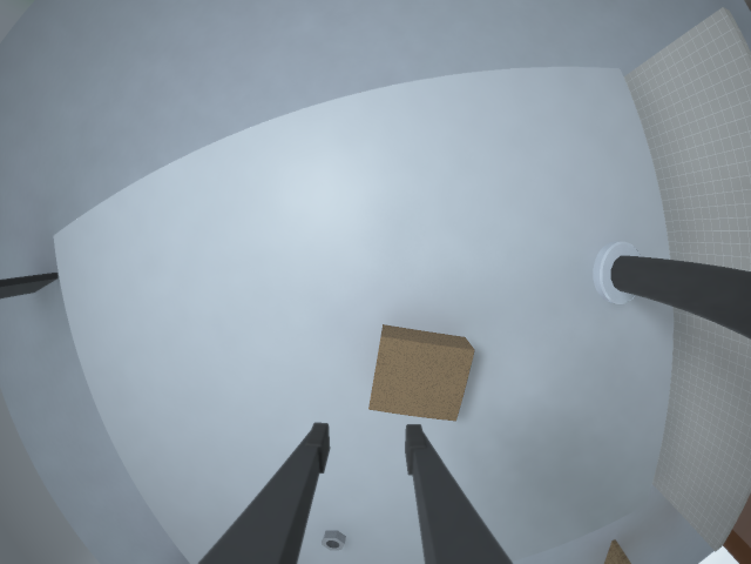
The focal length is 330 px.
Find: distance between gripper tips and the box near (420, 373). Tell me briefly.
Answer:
That's about 24.4 centimeters.
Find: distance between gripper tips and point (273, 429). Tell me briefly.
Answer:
That's about 38.7 centimeters.
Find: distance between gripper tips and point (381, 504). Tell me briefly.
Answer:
That's about 44.2 centimeters.
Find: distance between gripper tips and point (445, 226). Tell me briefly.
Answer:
That's about 31.7 centimeters.
